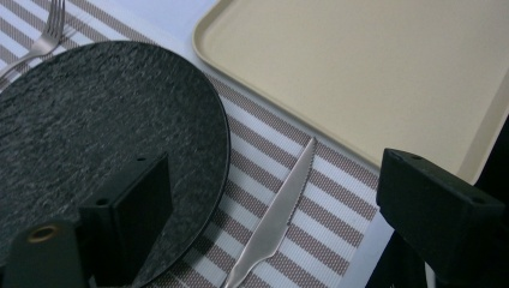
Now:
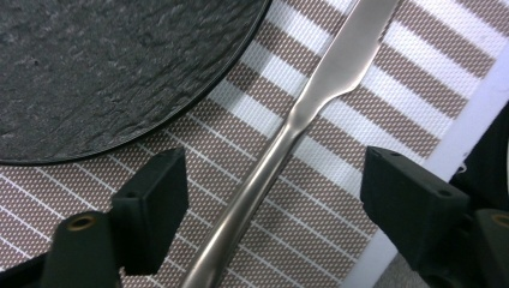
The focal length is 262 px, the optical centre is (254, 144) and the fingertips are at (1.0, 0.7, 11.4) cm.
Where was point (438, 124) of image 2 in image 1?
[332, 279]
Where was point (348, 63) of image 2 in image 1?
[269, 237]
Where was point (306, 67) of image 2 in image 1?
[244, 239]
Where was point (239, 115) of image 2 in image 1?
[199, 271]
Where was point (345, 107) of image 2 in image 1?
[268, 266]
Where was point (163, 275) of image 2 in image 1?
out of view
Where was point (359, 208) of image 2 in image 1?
out of view
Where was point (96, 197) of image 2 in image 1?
out of view
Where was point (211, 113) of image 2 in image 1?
[182, 269]
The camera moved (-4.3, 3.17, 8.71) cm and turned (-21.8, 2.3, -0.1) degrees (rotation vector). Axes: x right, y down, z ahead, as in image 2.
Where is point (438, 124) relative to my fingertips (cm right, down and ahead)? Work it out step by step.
Same point in image 1: (332, 279)
Lens distortion: small
Without the rotation = (332, 279) rotated by (21.8, -2.3, 0.1) degrees = (313, 168)
Shift in x = 313 - 438 = -125 px
Pixels from centre = 313 - 254 = 59 px
Depth = (focal length × move right - pixels from centre × move ahead) / shift = (262 × (-4.3) - 59 × 8.71) / (-125) = (-1126.6 - 513.89) / (-125) = -1640.49 / (-125) = 13.1 cm
Right of the camera = (x - centre x) × depth / focal length = (438 - 254) × 13.1 / 262 = 9.2 cm
Down from the camera = (y - centre y) × depth / focal length = (124 - 144) × 13.1 / 262 = -1.0 cm
Offset = (right, down, depth) - fingertips = (9.2, -1.0, 13.1) - (1.0, 0.7, 11.4) = (8.2, -1.7, 1.7) cm
Would closing now pinch that exact spot? no
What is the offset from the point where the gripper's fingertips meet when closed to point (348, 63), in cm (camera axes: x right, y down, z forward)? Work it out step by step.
Same point in image 1: (269, 237)
Lens distortion: small
Without the rotation = (269, 237) rotated by (21.8, -2.3, 0.1) degrees = (258, 134)
Shift in x = 258 - 348 = -90 px
Pixels from centre = 258 - 254 = 4 px
Depth = (focal length × move right - pixels from centre × move ahead) / shift = (262 × (-4.3) - 4 × 8.71) / (-90) = (-1126.6 - 34.84) / (-90) = -1161.44 / (-90) = 12.9 cm
Right of the camera = (x - centre x) × depth / focal length = (348 - 254) × 12.9 / 262 = 4.6 cm
Down from the camera = (y - centre y) × depth / focal length = (63 - 144) × 12.9 / 262 = -4.0 cm
Offset = (right, down, depth) - fingertips = (4.6, -4.0, 12.9) - (1.0, 0.7, 11.4) = (3.6, -4.7, 1.5) cm
Would closing now pinch that exact spot? no
